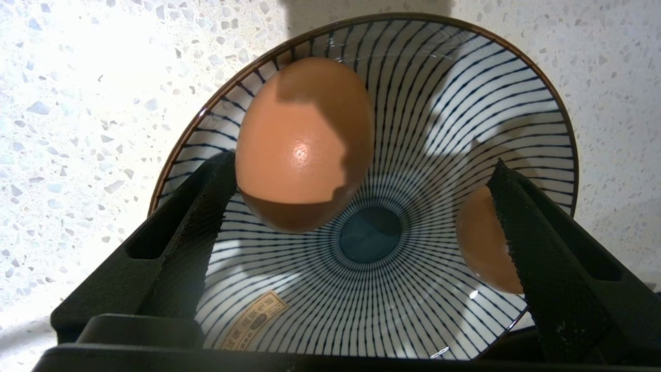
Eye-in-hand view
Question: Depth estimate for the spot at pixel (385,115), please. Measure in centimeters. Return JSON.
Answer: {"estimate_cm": 13.6}

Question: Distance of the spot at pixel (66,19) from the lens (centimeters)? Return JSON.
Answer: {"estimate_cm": 10.7}

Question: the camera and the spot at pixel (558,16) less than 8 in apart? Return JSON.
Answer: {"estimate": true}

